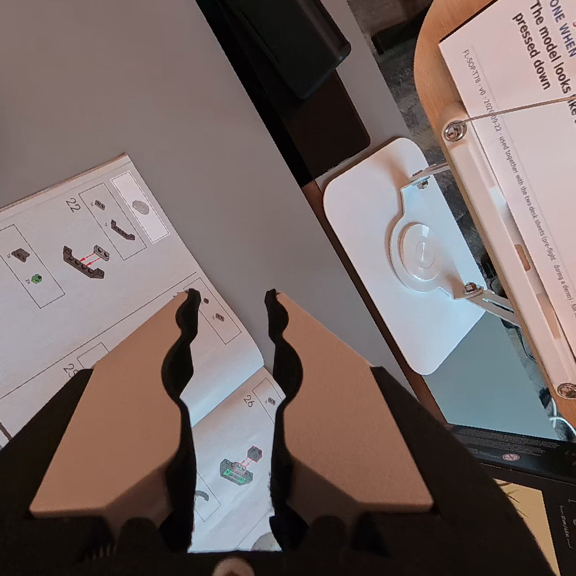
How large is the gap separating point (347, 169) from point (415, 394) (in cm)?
24.3

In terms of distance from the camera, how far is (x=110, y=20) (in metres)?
0.29

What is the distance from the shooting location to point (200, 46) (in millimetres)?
325

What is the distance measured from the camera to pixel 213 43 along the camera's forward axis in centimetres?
33.3

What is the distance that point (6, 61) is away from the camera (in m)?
0.24

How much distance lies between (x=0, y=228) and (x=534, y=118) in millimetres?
326

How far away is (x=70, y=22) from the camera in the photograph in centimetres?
26.8

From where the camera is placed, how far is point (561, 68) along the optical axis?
230 mm

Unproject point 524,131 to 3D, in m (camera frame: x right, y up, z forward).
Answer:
(0.132, 0.087, 0.244)

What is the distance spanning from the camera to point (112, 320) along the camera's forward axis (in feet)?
0.80

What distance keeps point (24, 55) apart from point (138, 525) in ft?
1.04

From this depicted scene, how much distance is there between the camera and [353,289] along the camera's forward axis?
37.4 cm

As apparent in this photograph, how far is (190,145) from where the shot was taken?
30.3cm

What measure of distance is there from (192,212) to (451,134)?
18.3 cm

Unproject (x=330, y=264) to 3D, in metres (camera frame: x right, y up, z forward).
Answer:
(0.036, 0.020, 0.362)

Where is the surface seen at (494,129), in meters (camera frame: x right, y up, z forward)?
(0.118, 0.091, 0.247)

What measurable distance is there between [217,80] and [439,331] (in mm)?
332
